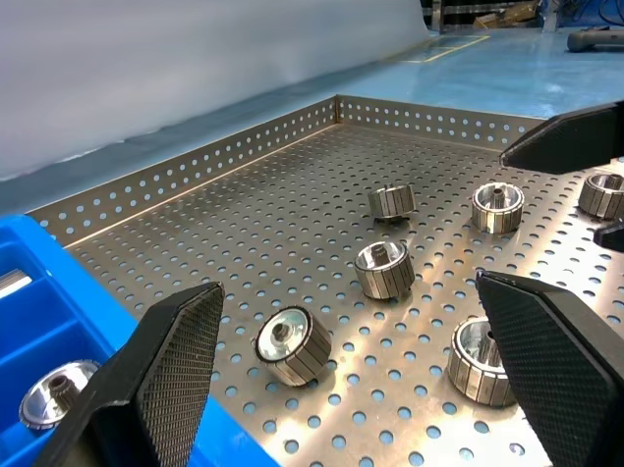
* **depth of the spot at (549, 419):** 7.4 cm
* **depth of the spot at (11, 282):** 22.3 cm
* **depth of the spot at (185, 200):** 40.0 cm
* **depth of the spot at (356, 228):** 32.9 cm
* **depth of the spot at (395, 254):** 24.9 cm
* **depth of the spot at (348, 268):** 28.5 cm
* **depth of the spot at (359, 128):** 53.6 cm
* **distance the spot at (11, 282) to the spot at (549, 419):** 26.7 cm
